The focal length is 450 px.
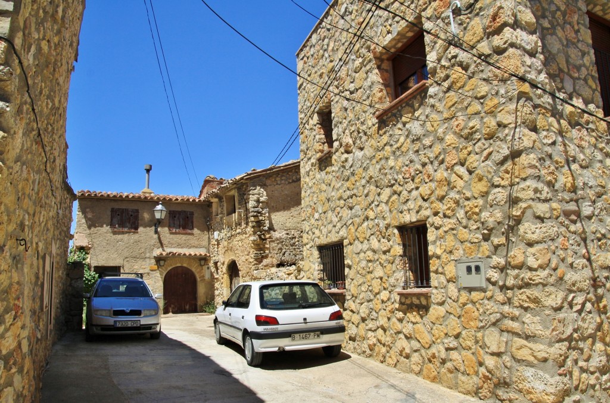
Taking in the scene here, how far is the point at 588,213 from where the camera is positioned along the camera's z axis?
196 inches

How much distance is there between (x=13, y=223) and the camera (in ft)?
10.4

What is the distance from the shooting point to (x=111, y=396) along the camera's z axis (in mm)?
5340

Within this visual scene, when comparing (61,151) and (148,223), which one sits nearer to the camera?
(61,151)

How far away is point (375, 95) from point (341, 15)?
213 cm

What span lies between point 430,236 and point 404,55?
3009 mm

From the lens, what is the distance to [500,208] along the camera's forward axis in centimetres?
489

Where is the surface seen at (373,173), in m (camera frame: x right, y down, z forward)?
(1.12, -0.46, 7.31)

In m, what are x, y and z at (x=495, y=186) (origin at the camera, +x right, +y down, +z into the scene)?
(2.11, -0.16, 4.97)

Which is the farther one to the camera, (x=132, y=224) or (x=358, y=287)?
(x=132, y=224)

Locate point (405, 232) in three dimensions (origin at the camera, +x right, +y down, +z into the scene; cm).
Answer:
(151, 46, 669)

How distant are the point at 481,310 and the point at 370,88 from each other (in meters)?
4.04

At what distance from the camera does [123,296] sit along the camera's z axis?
1027 centimetres

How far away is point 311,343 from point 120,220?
14.8 metres

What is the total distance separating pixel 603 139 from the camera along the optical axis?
5477 mm

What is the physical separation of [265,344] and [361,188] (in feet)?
9.79

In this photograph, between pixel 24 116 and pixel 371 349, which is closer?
pixel 24 116

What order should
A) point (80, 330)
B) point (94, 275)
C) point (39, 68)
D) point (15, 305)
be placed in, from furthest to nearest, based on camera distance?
1. point (94, 275)
2. point (80, 330)
3. point (39, 68)
4. point (15, 305)

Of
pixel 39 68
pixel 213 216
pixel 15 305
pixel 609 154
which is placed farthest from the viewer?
pixel 213 216

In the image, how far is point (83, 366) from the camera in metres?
6.95

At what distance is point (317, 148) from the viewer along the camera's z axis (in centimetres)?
947

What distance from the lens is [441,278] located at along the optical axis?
5.73 meters

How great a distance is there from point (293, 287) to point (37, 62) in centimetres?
514
